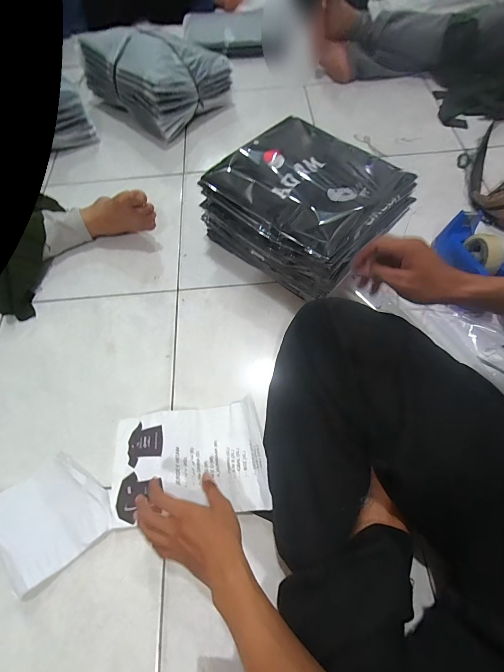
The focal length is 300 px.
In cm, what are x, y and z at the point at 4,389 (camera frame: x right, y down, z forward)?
(-49.6, 10.7, 60.6)

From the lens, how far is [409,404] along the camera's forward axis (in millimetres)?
373

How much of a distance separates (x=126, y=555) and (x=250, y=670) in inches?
10.95

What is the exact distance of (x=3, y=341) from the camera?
25.52 inches

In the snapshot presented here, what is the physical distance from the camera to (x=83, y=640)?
43.6cm

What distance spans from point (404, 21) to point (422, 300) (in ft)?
3.352

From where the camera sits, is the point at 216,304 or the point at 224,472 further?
the point at 216,304

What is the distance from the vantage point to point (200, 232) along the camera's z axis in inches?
29.64

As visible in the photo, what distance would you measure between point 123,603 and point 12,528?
0.715 feet

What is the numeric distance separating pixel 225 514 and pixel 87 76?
1298 mm

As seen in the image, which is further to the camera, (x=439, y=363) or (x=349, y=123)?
(x=349, y=123)

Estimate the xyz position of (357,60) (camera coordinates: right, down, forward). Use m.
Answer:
(0.333, -0.872, 0.959)

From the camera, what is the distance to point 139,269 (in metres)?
0.728

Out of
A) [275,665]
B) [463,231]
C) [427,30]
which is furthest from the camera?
[427,30]

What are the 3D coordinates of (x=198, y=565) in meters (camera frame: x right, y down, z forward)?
(-0.066, 0.285, 0.375)

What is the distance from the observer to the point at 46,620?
0.447m

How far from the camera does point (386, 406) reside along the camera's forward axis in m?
0.374

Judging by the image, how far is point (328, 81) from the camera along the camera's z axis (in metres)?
1.028

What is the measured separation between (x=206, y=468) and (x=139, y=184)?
0.814 m

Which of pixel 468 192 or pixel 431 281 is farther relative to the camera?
pixel 468 192

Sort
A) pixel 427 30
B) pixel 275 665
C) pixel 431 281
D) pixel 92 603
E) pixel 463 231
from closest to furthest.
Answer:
pixel 275 665, pixel 431 281, pixel 92 603, pixel 463 231, pixel 427 30

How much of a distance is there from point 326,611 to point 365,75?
1.378 metres

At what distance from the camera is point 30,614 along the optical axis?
450 millimetres
